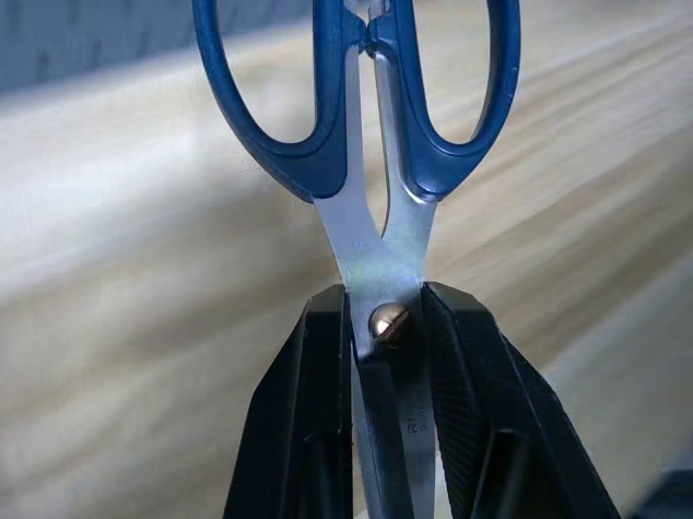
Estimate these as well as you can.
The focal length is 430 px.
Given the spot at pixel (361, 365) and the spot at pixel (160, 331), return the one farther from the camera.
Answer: spot at pixel (160, 331)
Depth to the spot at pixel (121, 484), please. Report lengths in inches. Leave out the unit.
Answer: 5.3
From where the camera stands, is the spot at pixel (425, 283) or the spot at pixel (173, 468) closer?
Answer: spot at pixel (425, 283)
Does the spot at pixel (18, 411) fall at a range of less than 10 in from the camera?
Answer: yes
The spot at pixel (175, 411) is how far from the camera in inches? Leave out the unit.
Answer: 5.8
